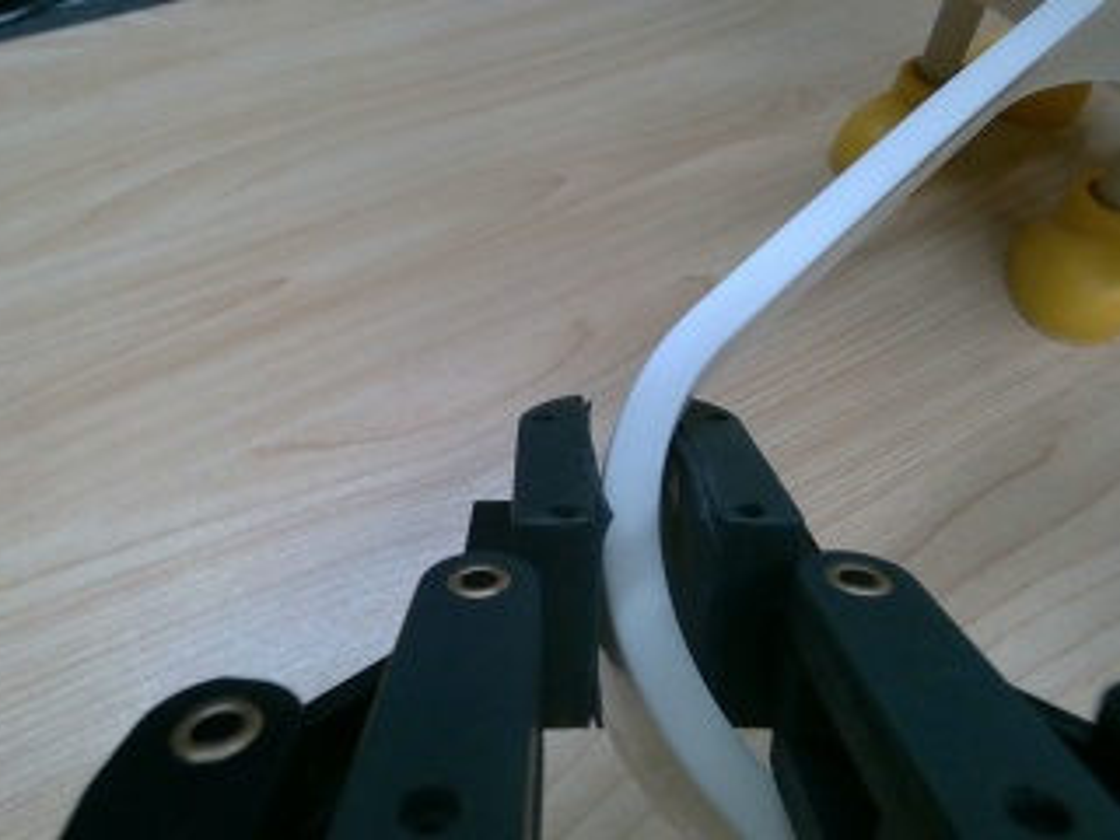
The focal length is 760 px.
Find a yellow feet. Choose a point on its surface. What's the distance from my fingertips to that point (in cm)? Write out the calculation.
Where the fingertips would meet: pixel (612, 472), depth ≈ 11.4 cm
Yellow feet: pixel (1079, 257), depth ≈ 21.5 cm
Ahead = object depth - fingertip depth = 21.5 - 11.4 = 10.1 cm
Right of the fingertips ≈ 14.2 cm
Down from the fingertips ≈ -5.5 cm
Straight-line distance = √(ahead² + right² + down²) = √(10.1² + 14.2² + (-5.5)²) = 18.3 cm
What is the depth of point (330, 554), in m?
0.185
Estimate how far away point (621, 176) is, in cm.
26.1
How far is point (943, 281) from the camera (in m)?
0.236
